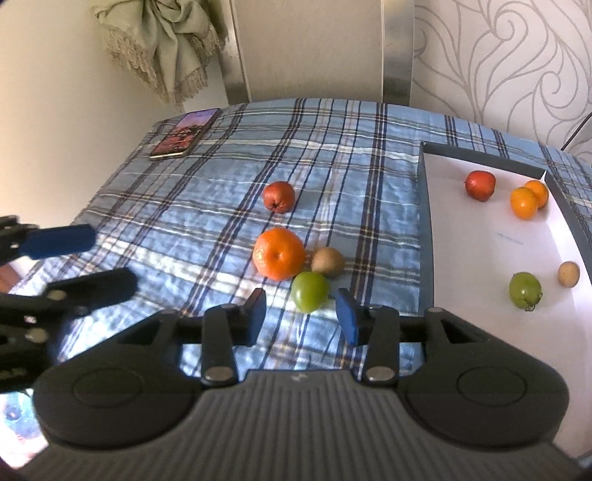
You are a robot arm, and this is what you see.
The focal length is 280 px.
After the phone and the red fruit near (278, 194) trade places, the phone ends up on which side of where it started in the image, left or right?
right
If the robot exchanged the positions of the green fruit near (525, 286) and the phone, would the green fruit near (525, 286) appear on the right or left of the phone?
left
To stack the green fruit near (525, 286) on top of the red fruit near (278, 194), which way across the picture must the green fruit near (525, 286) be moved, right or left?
left
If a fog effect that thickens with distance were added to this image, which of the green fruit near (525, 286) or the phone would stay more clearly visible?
the green fruit
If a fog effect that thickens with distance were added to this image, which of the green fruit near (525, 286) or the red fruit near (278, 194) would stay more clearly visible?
the green fruit
